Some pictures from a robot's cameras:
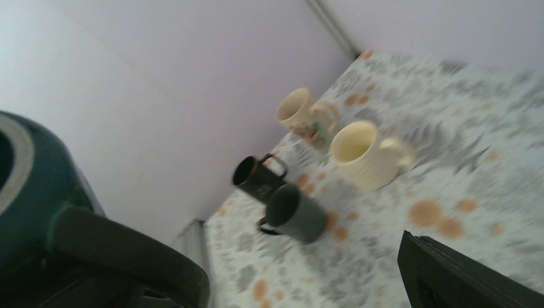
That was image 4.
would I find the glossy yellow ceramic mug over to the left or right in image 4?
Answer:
Right.
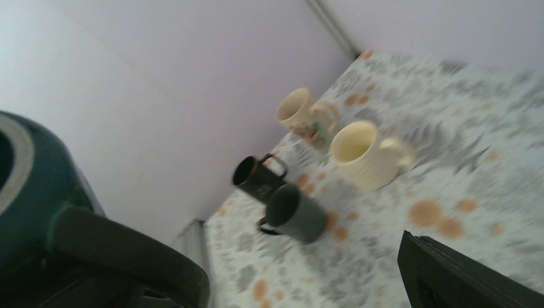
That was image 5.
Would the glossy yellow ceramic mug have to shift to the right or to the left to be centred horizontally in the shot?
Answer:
Left.
